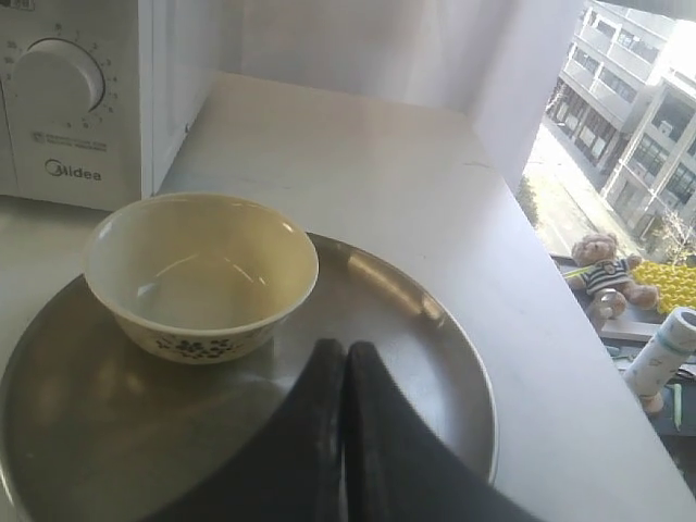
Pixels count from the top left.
Query: What margin of depth does the surface at 356,315 have over the surface at 313,409?
Result: ~27 centimetres
Query: How far into the scene is the surface at 545,17, counting from the camera?
Result: ~70 centimetres
Query: What margin of depth does the surface at 264,87 have over the surface at 300,291?
Result: ~39 centimetres
Query: The surface at 569,421 is how far from the camera?
Result: ~32 centimetres
Query: What's the depth of the surface at 51,491 in this frame?
Result: ~23 centimetres
